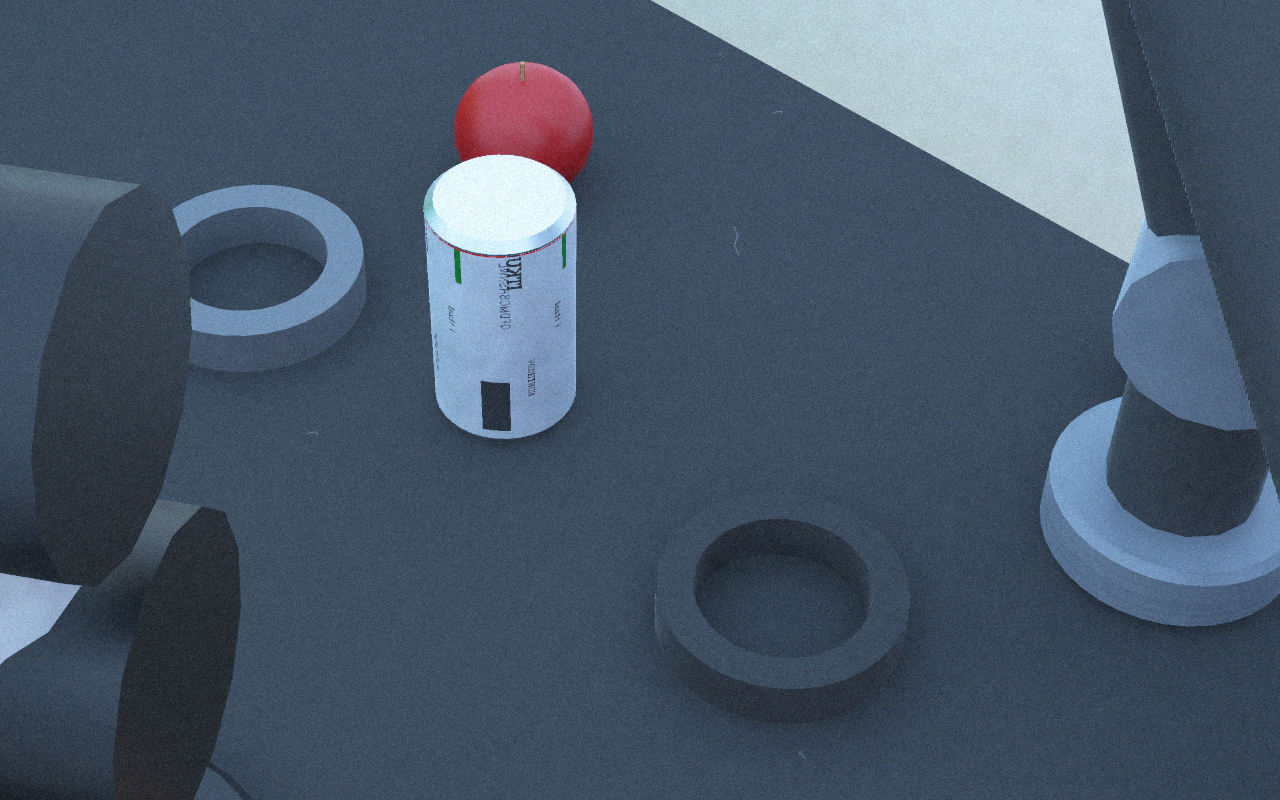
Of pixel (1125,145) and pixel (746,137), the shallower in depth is pixel (746,137).
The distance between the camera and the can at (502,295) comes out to 0.911 m.
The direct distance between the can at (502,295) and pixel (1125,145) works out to 0.731 m.
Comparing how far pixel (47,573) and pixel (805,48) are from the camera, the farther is pixel (805,48).
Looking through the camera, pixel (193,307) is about 1.004 m away.
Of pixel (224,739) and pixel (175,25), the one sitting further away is pixel (175,25).
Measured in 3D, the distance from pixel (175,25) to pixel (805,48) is 0.626 m.
